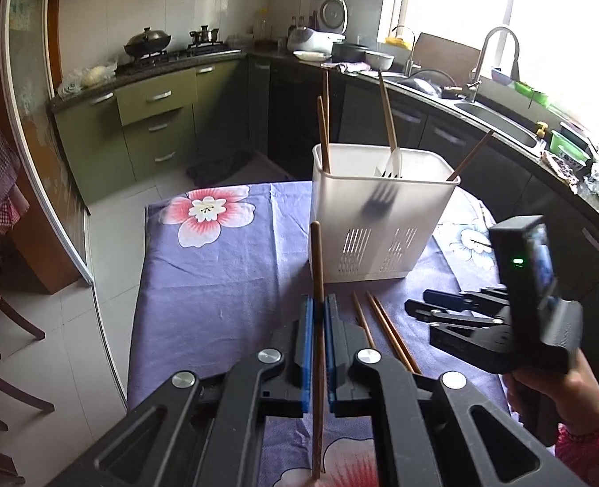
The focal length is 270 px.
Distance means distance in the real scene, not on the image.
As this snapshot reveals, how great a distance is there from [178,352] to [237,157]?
1885mm

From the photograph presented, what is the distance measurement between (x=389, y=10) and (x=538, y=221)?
177.5 cm

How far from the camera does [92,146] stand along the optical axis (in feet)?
3.974

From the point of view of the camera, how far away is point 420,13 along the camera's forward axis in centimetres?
109.4

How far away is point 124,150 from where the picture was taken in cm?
138.6

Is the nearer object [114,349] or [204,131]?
[114,349]

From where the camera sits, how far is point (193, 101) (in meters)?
1.394

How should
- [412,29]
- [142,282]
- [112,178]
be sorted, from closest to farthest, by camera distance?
[142,282], [412,29], [112,178]

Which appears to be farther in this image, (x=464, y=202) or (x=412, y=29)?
(x=412, y=29)

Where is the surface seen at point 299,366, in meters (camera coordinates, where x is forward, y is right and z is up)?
(0.080, 0.000, -0.038)

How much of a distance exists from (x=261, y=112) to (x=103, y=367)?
1708 millimetres

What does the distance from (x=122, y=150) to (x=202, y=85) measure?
646 mm

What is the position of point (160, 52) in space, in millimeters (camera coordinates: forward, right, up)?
(1335, -975, 1277)

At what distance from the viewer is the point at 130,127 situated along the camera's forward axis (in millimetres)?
1308

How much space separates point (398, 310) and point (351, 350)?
256 millimetres

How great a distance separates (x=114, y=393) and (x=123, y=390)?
5.1 cm

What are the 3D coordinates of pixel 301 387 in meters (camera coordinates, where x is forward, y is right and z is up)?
(0.073, 0.000, -0.043)

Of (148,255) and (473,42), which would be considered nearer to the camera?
(148,255)

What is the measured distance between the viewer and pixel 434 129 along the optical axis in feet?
2.624

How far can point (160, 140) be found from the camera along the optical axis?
1514 millimetres

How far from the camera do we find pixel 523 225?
0.469 feet

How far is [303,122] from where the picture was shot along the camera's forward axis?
1.380m

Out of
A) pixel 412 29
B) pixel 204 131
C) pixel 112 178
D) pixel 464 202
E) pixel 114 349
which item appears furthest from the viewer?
pixel 204 131
